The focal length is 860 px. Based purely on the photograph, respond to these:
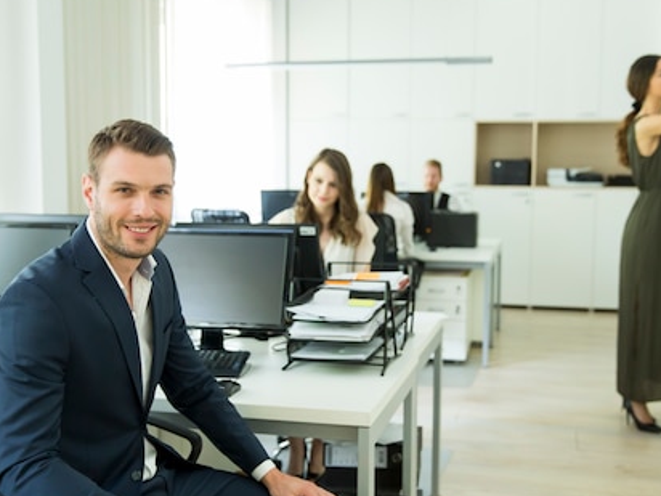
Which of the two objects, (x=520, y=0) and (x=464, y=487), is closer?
(x=464, y=487)

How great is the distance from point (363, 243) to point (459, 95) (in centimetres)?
449

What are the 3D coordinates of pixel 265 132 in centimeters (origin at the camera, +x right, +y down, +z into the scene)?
(-61, -108, 809)

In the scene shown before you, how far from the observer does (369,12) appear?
26.9 ft

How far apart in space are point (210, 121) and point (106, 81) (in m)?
1.71

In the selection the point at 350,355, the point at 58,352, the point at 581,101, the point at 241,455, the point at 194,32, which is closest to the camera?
the point at 58,352

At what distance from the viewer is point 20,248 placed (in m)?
2.86

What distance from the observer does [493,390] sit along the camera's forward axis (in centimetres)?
508

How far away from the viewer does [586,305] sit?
784cm

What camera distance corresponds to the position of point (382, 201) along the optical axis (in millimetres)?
5581

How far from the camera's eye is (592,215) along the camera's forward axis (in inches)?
304

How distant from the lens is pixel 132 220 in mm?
1779

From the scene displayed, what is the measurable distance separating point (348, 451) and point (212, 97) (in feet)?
14.4

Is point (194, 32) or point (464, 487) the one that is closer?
point (464, 487)

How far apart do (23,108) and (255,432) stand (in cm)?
278

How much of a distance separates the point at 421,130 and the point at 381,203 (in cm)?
277

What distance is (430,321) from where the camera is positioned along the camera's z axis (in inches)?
126

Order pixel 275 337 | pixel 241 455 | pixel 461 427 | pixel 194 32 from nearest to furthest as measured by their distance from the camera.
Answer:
1. pixel 241 455
2. pixel 275 337
3. pixel 461 427
4. pixel 194 32

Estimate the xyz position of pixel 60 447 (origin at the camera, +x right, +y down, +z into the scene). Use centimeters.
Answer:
(-54, 39, 172)

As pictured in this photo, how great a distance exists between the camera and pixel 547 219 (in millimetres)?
7843

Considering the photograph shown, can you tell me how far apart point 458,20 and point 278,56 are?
174 centimetres

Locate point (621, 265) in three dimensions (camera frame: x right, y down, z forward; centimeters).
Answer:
(146, 9, 429)
